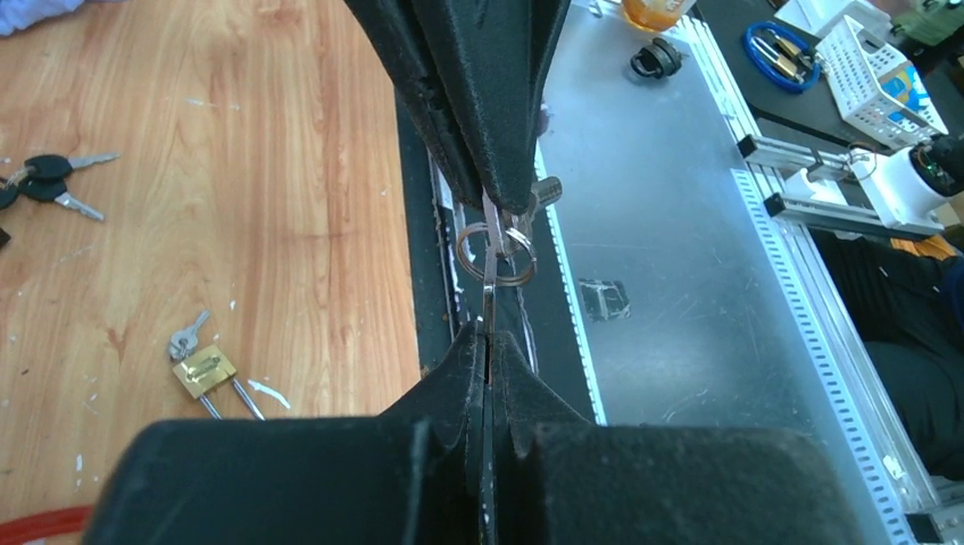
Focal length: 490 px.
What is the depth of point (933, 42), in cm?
337.4
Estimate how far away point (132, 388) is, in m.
0.308
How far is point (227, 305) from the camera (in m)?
0.353
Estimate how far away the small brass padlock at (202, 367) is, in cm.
32.2
